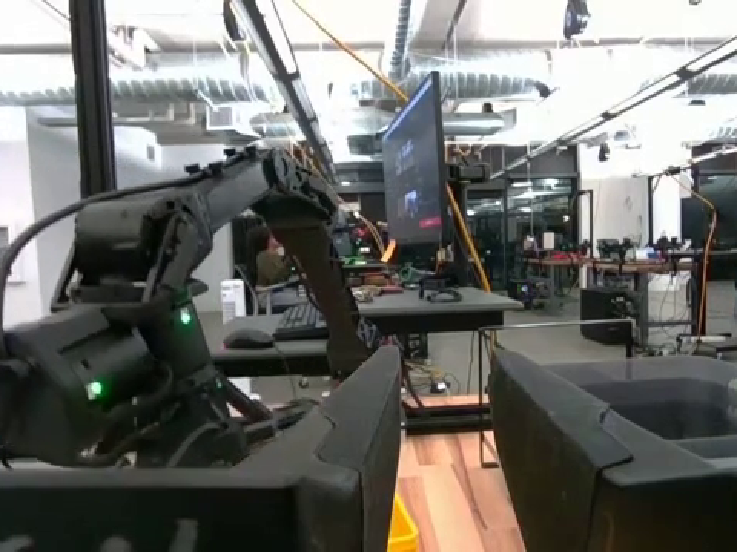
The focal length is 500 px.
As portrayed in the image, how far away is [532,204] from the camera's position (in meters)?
4.882

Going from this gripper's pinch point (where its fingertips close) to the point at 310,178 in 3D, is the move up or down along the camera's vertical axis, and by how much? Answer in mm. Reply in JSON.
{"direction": "up", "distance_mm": 127}

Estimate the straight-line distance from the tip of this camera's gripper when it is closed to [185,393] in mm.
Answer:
281

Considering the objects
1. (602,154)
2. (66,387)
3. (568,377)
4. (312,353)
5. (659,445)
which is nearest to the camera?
(659,445)

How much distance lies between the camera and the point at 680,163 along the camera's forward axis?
450.2 cm

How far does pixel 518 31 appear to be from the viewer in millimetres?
3646

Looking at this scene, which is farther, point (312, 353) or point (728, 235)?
point (728, 235)

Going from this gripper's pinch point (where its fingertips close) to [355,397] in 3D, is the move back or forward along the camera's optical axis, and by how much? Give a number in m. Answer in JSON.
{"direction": "back", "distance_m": 0.030}

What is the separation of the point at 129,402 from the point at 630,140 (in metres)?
5.257

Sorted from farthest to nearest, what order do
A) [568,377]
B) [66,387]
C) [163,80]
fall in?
1. [163,80]
2. [568,377]
3. [66,387]

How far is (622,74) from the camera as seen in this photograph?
400.5cm

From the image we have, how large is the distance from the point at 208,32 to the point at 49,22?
1.038m

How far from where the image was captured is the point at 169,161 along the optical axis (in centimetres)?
472.5

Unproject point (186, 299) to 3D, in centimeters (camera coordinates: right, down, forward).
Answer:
(-12.4, 1.7, 35.1)

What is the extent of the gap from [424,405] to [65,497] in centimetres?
80.7

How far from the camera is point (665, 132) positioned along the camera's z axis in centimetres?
453.7

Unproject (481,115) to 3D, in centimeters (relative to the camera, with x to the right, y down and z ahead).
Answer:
(107.6, -152.0, 464.5)

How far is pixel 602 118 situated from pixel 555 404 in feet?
16.481

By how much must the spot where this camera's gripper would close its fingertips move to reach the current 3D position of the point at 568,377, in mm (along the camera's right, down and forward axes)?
(186, 85, 382)

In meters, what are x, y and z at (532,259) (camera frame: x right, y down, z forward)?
(1.625, -0.158, 4.820)

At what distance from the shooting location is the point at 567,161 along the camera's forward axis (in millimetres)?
4835

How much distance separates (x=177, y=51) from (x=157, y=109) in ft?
1.907

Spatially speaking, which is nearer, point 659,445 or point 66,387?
point 659,445

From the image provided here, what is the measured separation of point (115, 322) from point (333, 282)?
0.347 meters

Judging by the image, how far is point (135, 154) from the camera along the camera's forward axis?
15.093ft

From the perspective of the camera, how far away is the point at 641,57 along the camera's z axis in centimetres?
388.0

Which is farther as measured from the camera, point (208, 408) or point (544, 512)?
point (208, 408)
